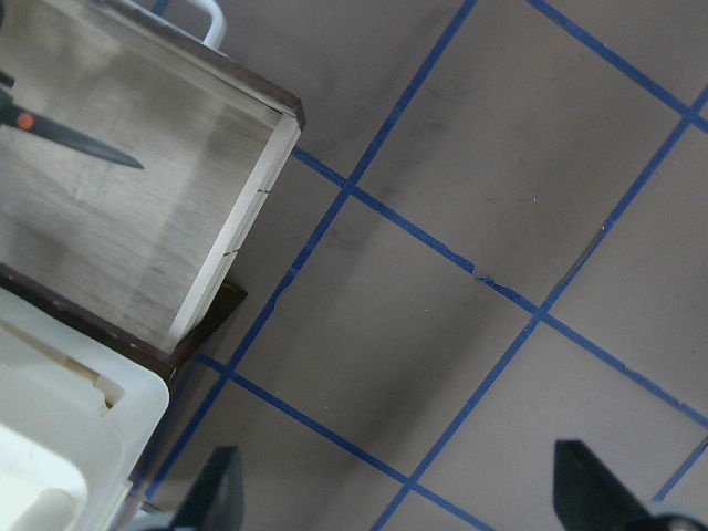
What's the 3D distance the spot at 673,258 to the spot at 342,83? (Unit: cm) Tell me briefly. 38.0 centimetres
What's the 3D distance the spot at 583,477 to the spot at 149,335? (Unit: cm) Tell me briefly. 37.1 centimetres
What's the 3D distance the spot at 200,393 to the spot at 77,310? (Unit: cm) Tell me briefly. 25.6 centimetres
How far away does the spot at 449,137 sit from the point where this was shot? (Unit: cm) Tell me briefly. Approximately 50.6 centimetres.
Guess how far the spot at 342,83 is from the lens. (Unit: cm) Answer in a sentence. That's 49.9 centimetres.
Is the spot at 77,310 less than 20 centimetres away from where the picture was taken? No.
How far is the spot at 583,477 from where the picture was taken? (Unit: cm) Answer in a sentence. That's 12.5 centimetres.
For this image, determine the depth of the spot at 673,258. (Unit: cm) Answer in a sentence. Its depth is about 52.4 centimetres.
